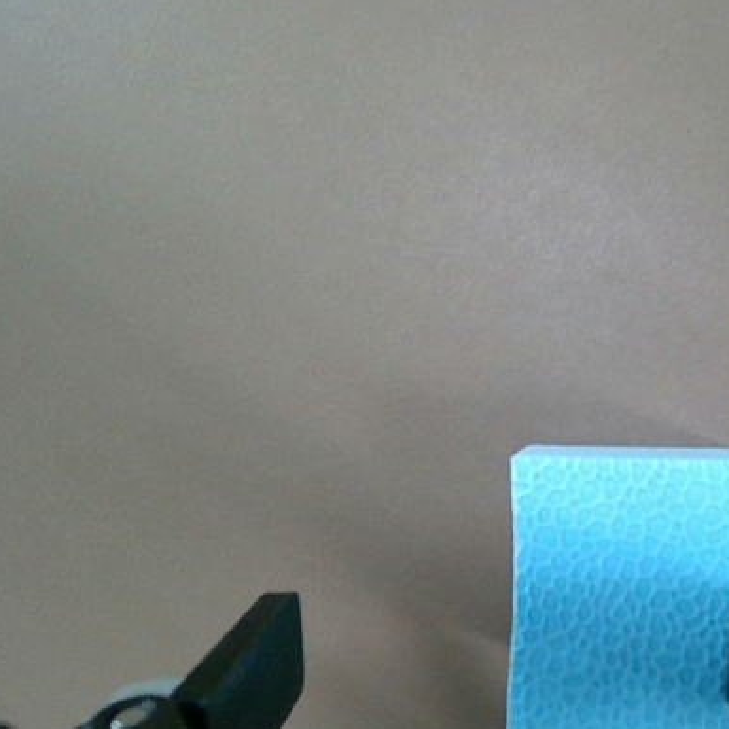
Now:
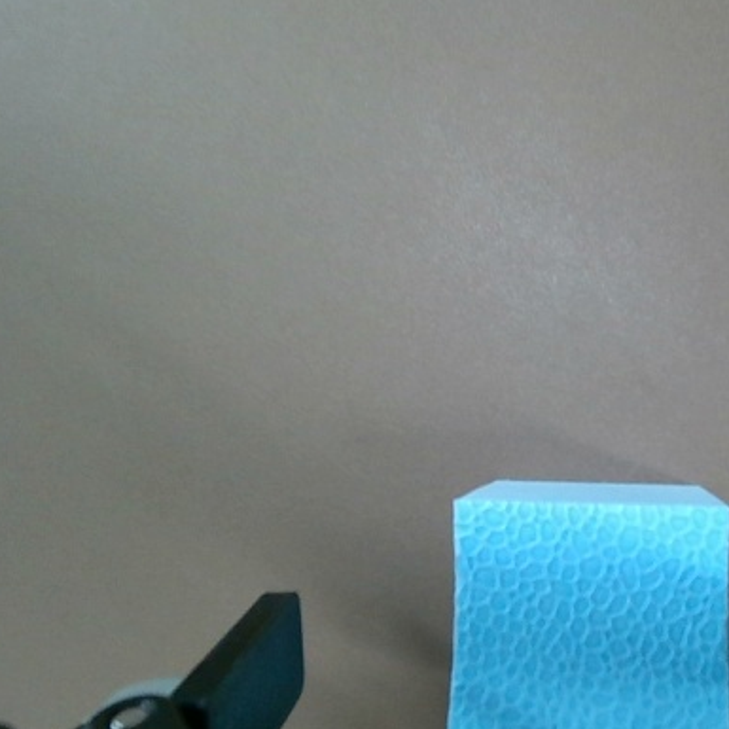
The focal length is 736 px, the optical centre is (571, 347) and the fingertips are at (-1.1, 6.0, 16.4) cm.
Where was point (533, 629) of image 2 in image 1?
[596, 591]
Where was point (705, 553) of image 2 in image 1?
out of view
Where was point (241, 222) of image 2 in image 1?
[270, 190]
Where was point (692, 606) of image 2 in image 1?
out of view
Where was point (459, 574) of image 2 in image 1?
[518, 535]
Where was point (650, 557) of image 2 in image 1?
[718, 514]
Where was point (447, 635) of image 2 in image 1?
[506, 599]
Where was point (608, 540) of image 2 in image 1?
[674, 497]
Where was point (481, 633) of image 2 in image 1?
[542, 595]
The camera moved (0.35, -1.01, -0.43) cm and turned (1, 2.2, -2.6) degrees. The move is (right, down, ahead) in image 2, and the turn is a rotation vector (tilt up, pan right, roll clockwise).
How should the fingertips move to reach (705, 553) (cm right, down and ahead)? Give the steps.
Match in image 1: out of view, so can't triangulate
Estimated depth ~ 15.5 cm
Right of the camera = (x - centre x) * depth / focal length = (705 - 571) * 15.5 / 736 = 2.8 cm
Down from the camera = (y - centre y) * depth / focal length = (553 - 347) * 15.5 / 736 = 4.3 cm
From the fingertips = (right, down, depth) - fingertips = (2.8, 4.3, 15.5) - (-1.1, 6.0, 16.4) = (3.9, -1.7, -0.9) cm
Would the fingertips close on that exact spot? maybe
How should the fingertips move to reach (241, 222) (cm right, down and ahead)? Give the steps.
Match in image 1: (270, 190)
Lens distortion: small
With the camera's turn undone = (270, 190) rotated by (-1, -2.2, 2.6) degrees = (245, 187)
Parallax in y = 187 - 222 = -35 px
Pixels from centre = 187 - 347 = -160 px
Depth = (focal length * move down - pixels from centre * move ahead) / parallax = (736 * (-1.01) - (-160) * (-0.43)) / (-35) = (-743.36 - 68.8) / (-35) = -812.16 / (-35) = 23.2 cm
Right of the camera = (x - centre x) * depth / focal length = (241 - 571) * 23.2 / 736 = -10.4 cm
Down from the camera = (y - centre y) * depth / focal length = (222 - 347) * 23.2 / 736 = -3.9 cm
From the fingertips = (right, down, depth) - fingertips = (-10.4, -3.9, 23.2) - (-1.1, 6.0, 16.4) = (-9.3, -9.9, 6.8) cm
Would the fingertips close on that exact spot? no
